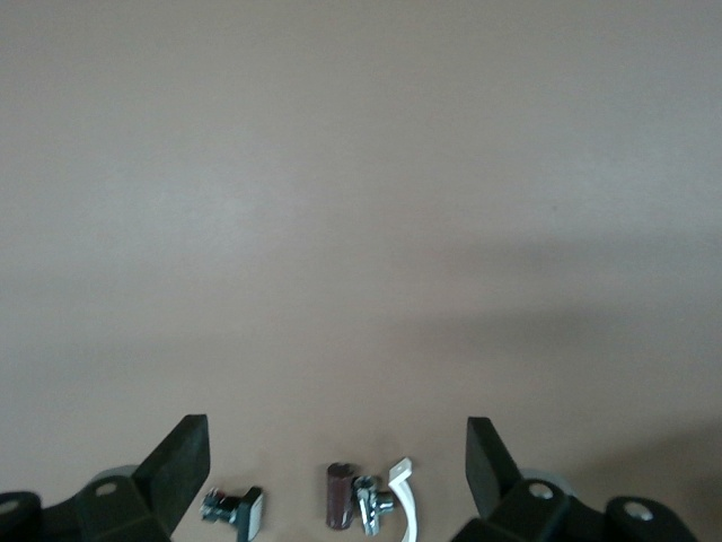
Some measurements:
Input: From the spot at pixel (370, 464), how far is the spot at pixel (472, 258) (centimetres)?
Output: 24.9 cm.
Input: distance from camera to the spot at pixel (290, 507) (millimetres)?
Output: 485 mm.
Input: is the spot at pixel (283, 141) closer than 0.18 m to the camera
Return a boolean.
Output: False
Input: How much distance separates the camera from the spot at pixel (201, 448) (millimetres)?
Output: 145 mm.
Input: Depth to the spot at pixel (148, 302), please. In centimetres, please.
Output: 46.2 cm.
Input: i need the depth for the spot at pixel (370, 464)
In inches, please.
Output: 18.7 in.
